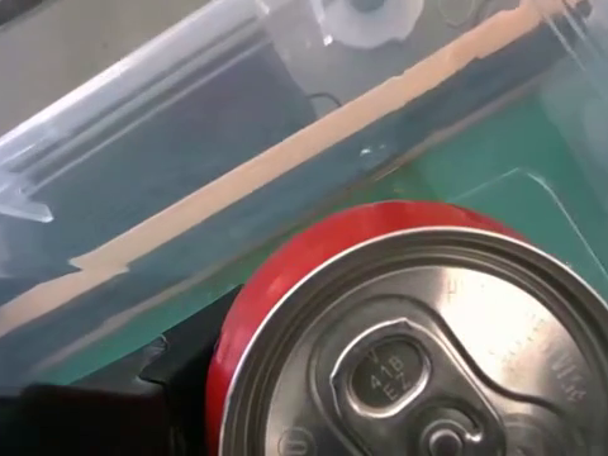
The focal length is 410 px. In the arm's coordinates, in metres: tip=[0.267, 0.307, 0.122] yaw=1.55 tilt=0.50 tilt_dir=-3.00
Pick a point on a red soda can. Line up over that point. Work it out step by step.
Red soda can: pixel (426, 342)
Spot straight below the gripper: (384, 303)
Error right in the image ≈ 0.007 m
Error up in the image ≈ -0.005 m
Image right, in the arm's axes = (cos(yaw), sin(yaw)) = (cos(1.55), sin(1.55)) = (0.021, 1.000)
Image up, in the arm's axes = (-sin(yaw), cos(yaw)) = (-1.000, 0.021)
Move = error right × image right + error up × image up = 0.007 × (0.021, 1.000) + (-0.005) × (-1.000, 0.021) = (0.005, 0.007) m
New position = tip + move = (0.267, 0.307) + (0.005, 0.007) = (0.272, 0.314) m
Length of the move = √(0.005² + 0.007²) = 0.009 m
Already lined up (within 0.02 m)? 0.009 < 0.02, so yes
